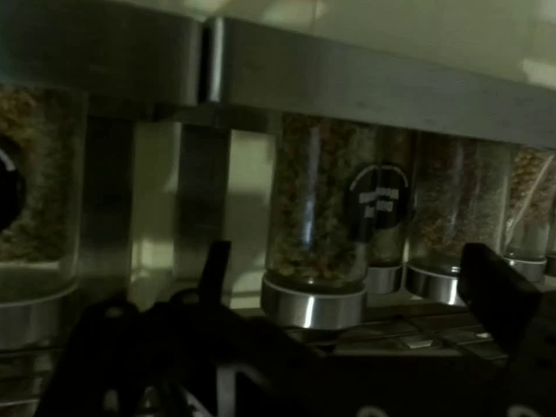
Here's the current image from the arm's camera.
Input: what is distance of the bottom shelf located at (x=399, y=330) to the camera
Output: Roughly 0.257 meters
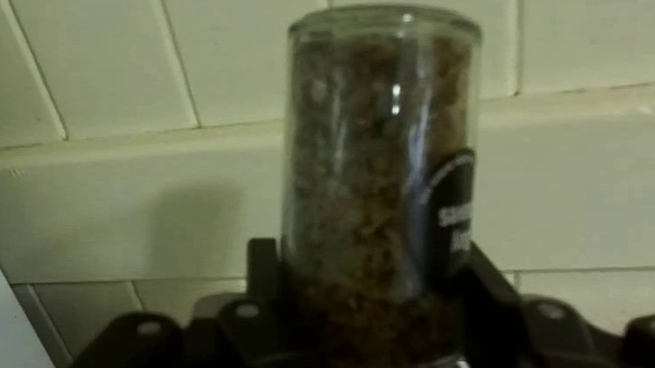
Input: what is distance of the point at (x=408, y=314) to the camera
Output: Roughly 0.137 meters
